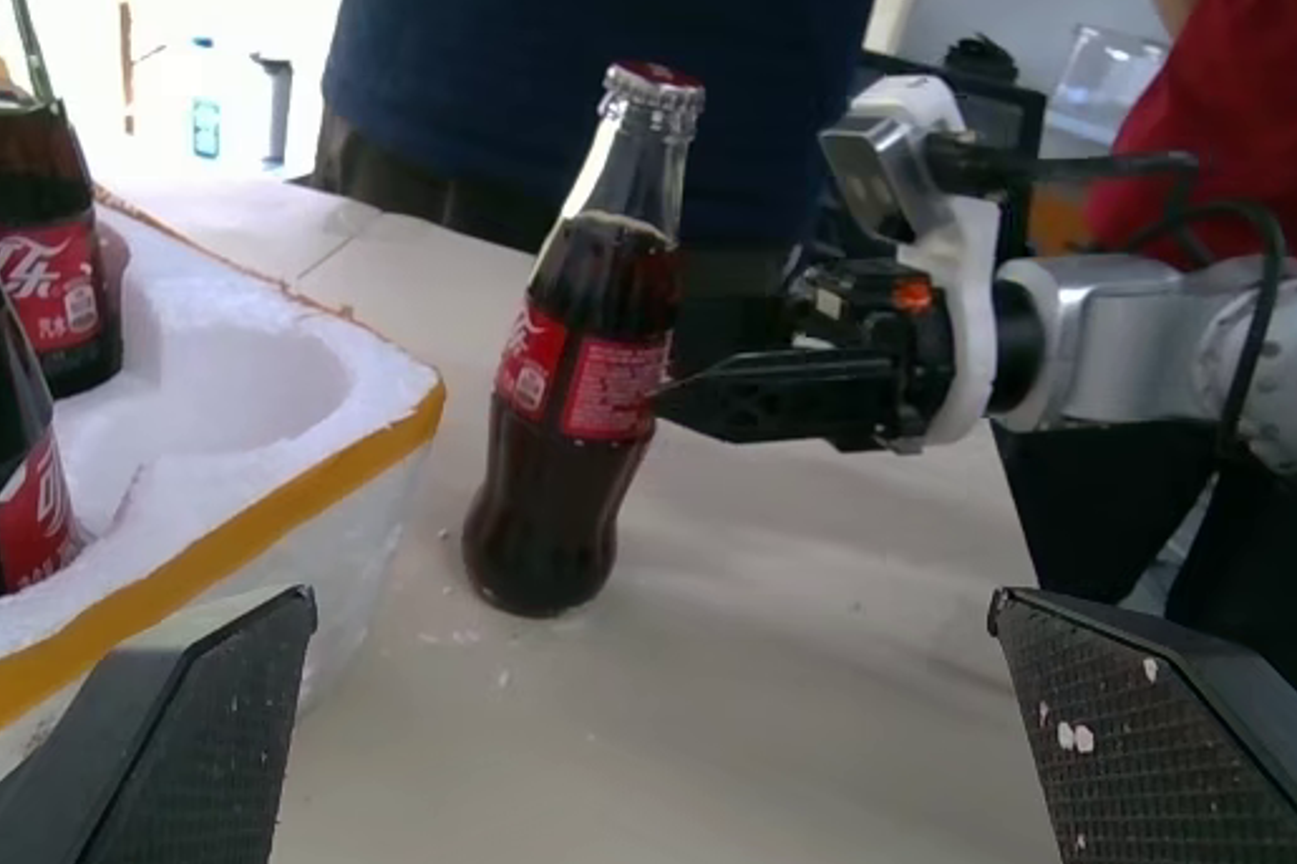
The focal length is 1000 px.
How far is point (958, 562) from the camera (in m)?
0.449
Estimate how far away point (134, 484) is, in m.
0.207
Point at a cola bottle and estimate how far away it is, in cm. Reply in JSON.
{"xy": [590, 343], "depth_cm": 30.1}
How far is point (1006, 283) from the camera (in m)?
0.353
